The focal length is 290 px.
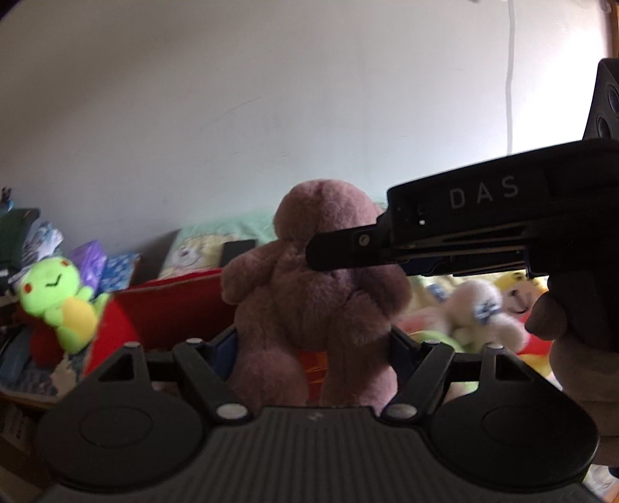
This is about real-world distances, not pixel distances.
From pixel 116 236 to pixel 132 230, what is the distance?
0.061 m

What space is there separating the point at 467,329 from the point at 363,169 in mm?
470

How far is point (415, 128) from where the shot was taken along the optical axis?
604 millimetres

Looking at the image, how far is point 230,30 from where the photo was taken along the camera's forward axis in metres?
0.421

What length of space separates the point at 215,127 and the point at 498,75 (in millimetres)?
716

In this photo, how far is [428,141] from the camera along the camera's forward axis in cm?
62.6

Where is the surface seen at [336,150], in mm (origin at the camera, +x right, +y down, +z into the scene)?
(39, -239, 613)

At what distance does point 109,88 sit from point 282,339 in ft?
2.219

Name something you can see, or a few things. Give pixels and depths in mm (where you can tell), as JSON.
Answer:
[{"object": "white plush", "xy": [480, 313], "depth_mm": 278}, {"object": "yellow tiger plush", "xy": [518, 294], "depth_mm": 303}, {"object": "red cardboard box", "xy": [174, 306], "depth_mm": 294}, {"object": "green frog plush", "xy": [58, 294]}]

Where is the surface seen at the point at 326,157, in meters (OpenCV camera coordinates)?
(0.017, -0.225, 0.619)

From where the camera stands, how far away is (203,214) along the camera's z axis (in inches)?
25.47

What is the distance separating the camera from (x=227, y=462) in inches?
1.65

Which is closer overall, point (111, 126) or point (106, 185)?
point (111, 126)

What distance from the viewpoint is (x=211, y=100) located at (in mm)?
503

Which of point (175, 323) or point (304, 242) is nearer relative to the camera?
point (304, 242)

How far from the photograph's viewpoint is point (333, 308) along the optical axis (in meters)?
0.115

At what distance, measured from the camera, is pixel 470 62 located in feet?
1.670

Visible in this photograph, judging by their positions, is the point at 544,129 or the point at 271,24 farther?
the point at 544,129
